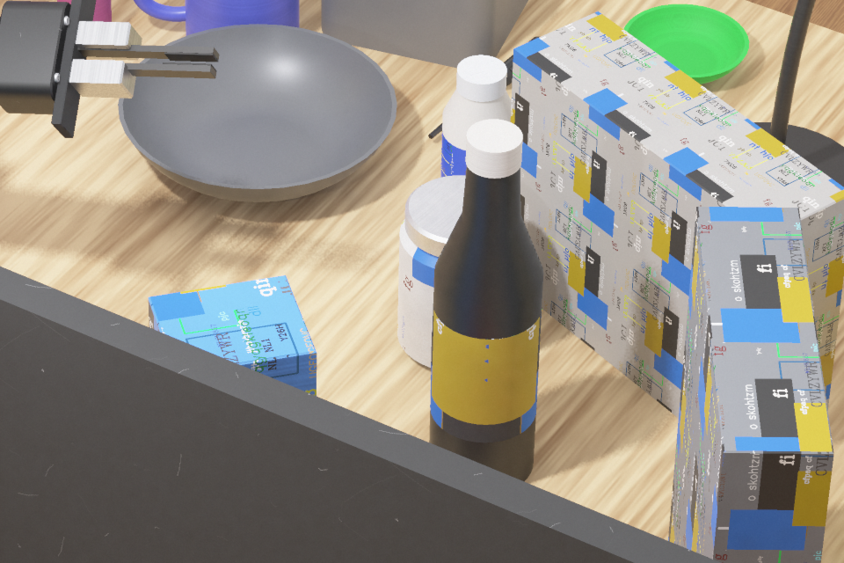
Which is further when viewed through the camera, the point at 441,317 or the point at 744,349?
the point at 441,317

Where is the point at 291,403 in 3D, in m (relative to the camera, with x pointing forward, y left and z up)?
(1.680, 0.059, -0.055)

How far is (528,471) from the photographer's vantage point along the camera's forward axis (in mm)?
2119

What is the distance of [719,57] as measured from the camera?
2.437 m

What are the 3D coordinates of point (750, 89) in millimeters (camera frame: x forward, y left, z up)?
(2418, -213, 124)

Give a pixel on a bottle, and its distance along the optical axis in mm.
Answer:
(488,314), 2025 mm

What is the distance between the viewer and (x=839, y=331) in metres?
2.228

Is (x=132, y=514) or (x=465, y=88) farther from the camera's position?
(x=465, y=88)

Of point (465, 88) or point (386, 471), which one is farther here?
point (465, 88)

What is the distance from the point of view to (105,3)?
2417 millimetres

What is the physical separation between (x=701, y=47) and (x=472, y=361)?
471 mm

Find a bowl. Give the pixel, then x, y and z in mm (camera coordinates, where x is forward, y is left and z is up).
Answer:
[263,113], at (2379, 101, 107)

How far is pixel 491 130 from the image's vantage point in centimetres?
199.0

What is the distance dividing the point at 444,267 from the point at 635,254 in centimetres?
15.0

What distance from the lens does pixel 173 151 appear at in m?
2.340

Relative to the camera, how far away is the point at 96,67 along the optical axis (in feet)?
6.783

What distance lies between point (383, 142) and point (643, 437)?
0.318 meters

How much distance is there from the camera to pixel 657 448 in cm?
214.3

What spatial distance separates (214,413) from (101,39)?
0.431m
